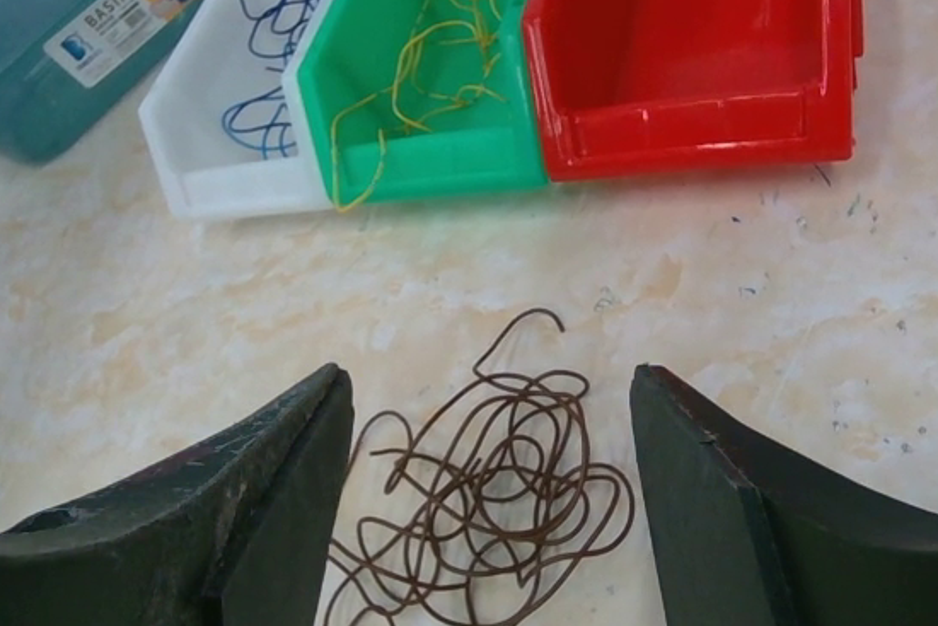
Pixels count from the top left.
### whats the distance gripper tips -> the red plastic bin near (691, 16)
28.5 cm

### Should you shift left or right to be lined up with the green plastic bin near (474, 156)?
left

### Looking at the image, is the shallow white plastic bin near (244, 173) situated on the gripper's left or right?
left

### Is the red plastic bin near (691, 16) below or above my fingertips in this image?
above

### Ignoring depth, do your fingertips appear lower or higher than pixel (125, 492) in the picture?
higher

